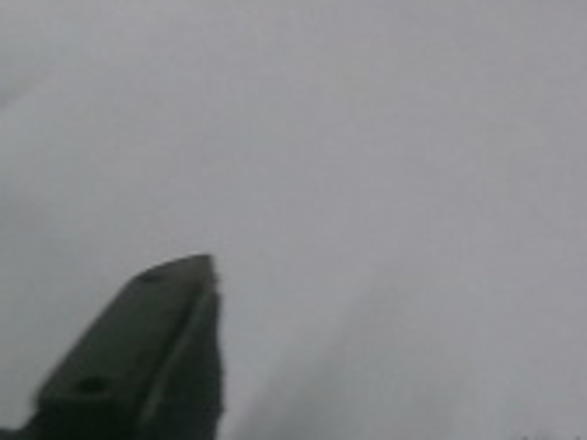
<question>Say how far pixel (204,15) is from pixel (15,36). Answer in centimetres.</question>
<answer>Around 4.8 centimetres.</answer>
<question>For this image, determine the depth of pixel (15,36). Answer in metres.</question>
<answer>It's about 0.190 metres away.</answer>
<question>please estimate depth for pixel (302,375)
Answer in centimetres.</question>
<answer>About 14.0 centimetres.</answer>
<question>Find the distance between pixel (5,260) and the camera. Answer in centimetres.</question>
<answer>I'd say 14.7 centimetres.</answer>
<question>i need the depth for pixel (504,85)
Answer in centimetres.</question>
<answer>I'd say 21.2 centimetres.</answer>
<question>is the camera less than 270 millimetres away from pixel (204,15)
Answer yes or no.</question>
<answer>yes</answer>
